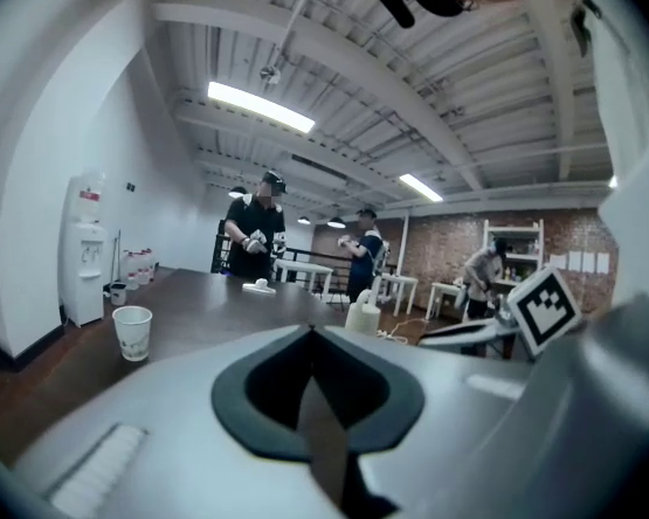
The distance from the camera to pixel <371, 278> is 2.158 meters.
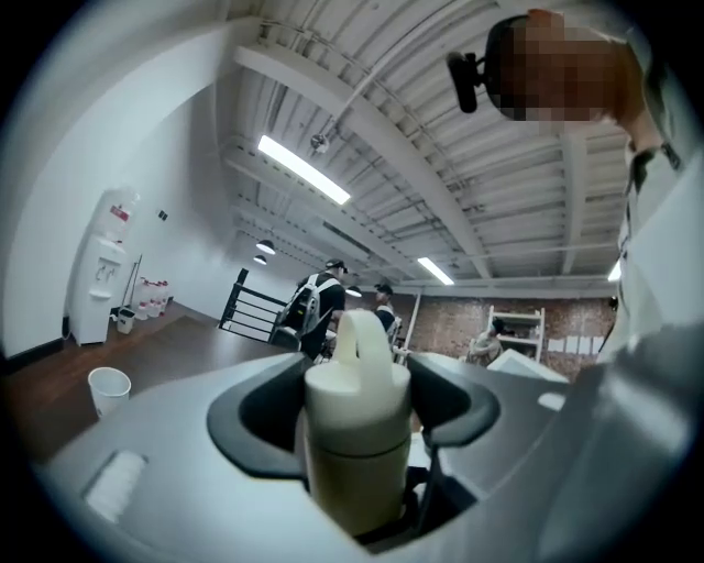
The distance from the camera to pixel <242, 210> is 3.436 meters.
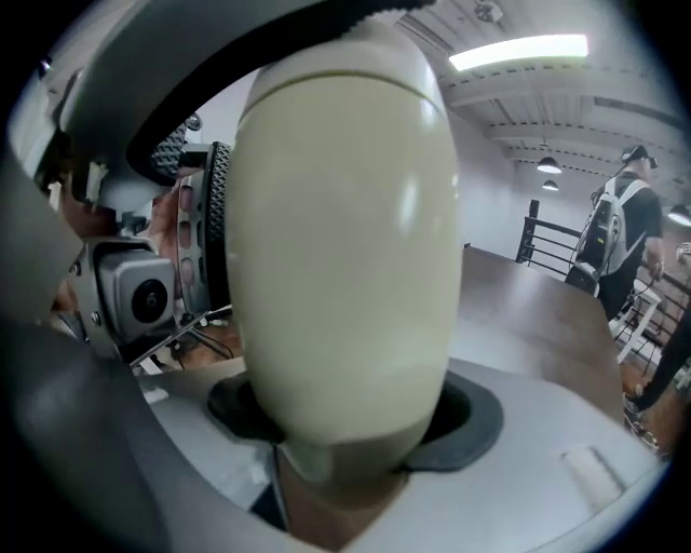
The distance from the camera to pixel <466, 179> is 2.292 meters.
